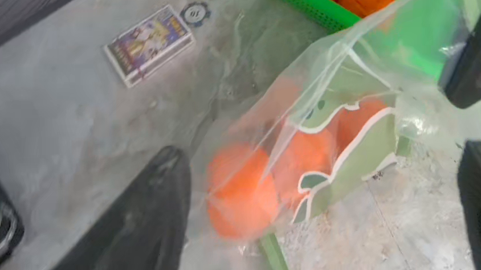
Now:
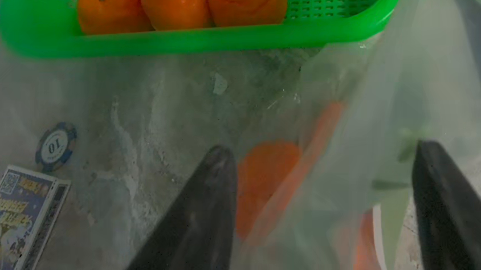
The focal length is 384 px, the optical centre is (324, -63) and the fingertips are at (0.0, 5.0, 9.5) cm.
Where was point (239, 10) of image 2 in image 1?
[359, 10]
